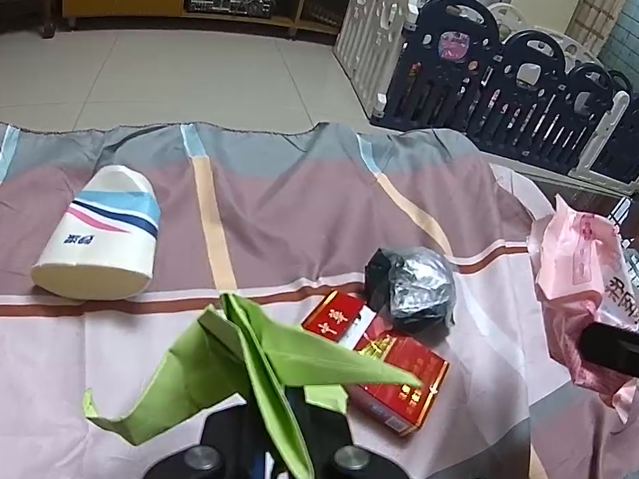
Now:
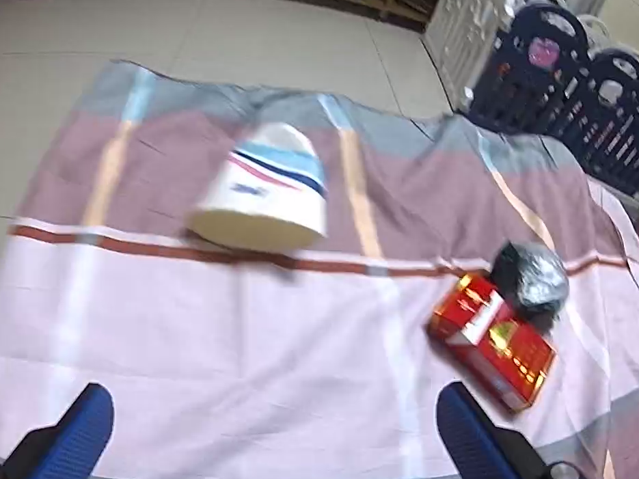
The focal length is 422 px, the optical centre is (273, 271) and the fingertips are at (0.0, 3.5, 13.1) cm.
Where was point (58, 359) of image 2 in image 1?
out of view
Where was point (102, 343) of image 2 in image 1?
out of view
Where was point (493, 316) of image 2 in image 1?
[363, 334]
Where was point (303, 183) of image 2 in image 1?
[133, 225]
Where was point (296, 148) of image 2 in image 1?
[128, 188]
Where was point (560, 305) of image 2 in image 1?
[449, 309]
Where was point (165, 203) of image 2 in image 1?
[17, 262]
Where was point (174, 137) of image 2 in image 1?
[29, 193]
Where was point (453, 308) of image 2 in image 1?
[314, 332]
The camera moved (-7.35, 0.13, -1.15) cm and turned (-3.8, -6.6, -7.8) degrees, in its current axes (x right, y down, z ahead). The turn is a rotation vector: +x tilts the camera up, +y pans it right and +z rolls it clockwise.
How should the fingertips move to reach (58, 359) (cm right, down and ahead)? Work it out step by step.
Same point in image 1: out of view, so can't triangulate
Depth ~ 21.7 cm
Right of the camera ~ -12.4 cm
Down from the camera ~ 5.0 cm
Offset = (right, down, depth) - fingertips = (-12.4, 5.0, 21.7) - (0.0, 3.5, 13.1) = (-12.4, 1.5, 8.6) cm
Is that point where the fingertips would close? no
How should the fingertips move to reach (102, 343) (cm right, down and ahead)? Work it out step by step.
Same point in image 1: out of view, so can't triangulate
Depth ~ 22.9 cm
Right of the camera ~ -9.9 cm
Down from the camera ~ 4.2 cm
Offset = (right, down, depth) - fingertips = (-9.9, 4.2, 22.9) - (0.0, 3.5, 13.1) = (-9.9, 0.7, 9.8) cm
Is that point where the fingertips would close? no
